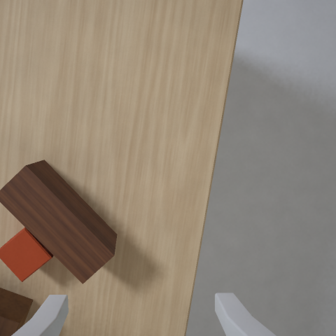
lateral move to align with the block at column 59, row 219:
Left by 0.058 m.
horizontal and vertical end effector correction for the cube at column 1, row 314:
Left by 0.110 m and down by 0.054 m.
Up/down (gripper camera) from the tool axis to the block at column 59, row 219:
Up.
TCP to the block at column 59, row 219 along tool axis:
0.062 m.
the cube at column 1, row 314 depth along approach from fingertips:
0.077 m.
